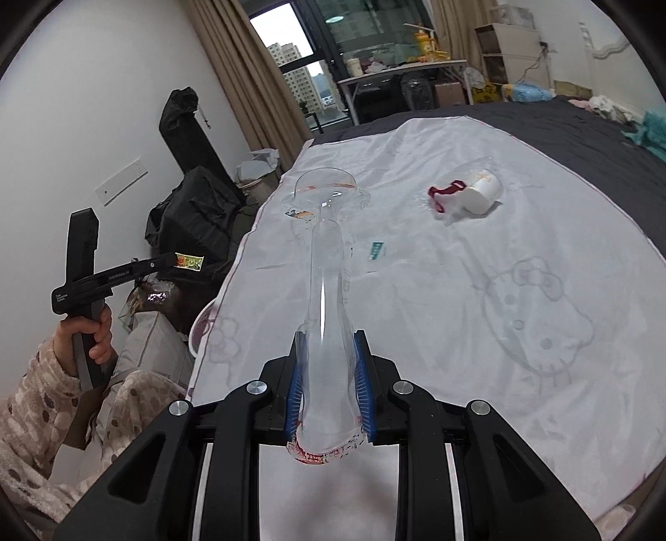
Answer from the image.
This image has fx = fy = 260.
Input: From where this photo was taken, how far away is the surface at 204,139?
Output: 1.277 m
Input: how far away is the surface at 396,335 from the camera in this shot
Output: 0.266 m
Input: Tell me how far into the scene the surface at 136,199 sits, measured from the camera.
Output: 0.910 m
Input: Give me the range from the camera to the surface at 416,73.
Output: 1.390 m
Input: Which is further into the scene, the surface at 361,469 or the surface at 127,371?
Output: The surface at 127,371
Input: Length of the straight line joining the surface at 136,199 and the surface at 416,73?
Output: 2.027 m
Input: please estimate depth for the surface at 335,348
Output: 0.116 m
